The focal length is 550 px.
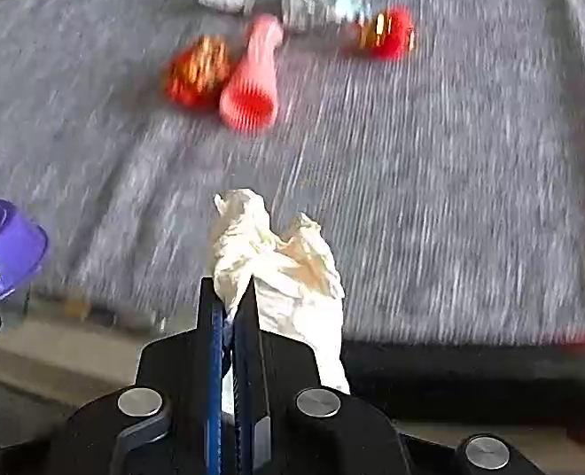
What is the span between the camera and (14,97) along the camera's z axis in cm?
44.6

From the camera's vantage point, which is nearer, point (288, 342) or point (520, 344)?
point (288, 342)

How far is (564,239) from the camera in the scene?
25.7 centimetres

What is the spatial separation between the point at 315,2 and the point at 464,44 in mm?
118

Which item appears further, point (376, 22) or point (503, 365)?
point (376, 22)

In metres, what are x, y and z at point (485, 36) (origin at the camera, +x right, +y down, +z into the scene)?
(0.143, -0.139, 0.358)

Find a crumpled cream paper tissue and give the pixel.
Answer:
[284, 263]

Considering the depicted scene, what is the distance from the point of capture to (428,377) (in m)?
0.24

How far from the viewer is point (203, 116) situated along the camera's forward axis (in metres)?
0.37

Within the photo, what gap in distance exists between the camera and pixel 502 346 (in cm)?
23.7

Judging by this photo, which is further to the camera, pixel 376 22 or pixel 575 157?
pixel 376 22

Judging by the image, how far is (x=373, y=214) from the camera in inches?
11.55

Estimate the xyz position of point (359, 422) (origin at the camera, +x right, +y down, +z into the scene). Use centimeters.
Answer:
(1.1, 2.8, 7.9)

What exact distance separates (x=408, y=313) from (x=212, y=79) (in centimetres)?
19.9

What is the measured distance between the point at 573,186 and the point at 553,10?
17.1cm

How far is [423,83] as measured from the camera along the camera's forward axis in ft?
1.13

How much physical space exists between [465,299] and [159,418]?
203mm

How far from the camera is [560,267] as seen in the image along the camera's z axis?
0.25 m
